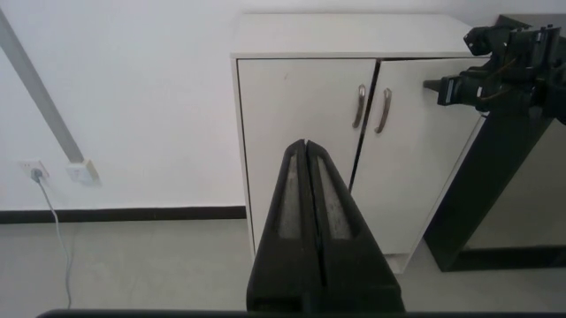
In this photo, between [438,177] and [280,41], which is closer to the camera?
[280,41]

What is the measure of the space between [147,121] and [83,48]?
0.765 feet

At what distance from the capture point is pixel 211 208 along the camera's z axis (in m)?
1.09

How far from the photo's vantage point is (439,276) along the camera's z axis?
1.00 m

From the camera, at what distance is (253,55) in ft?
1.53

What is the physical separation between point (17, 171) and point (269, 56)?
1.00 metres

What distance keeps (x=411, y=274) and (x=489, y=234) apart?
0.912 feet

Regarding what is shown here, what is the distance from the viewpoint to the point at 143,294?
92.5cm

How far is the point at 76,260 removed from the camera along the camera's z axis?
1003 millimetres

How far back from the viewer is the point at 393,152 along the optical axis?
2.060ft

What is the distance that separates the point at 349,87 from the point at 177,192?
0.76 m

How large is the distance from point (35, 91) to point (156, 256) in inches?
24.20

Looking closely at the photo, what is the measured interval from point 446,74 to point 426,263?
2.460 ft

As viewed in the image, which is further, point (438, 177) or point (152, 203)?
point (152, 203)

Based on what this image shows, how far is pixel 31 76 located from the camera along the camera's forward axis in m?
0.74

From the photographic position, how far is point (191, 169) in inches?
38.41

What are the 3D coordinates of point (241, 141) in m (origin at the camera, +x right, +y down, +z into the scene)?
(-0.080, -0.042, 0.564)

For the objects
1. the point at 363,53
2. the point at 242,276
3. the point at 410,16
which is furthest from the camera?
the point at 242,276

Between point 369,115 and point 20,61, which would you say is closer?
point 369,115

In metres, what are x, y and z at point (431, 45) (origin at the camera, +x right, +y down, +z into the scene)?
(0.261, -0.208, 0.509)

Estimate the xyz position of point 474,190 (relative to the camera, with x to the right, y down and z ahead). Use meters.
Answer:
(0.533, 0.075, 0.804)

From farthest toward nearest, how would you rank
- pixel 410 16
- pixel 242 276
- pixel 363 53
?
pixel 242 276 > pixel 410 16 > pixel 363 53

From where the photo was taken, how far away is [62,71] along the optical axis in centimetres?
74.4
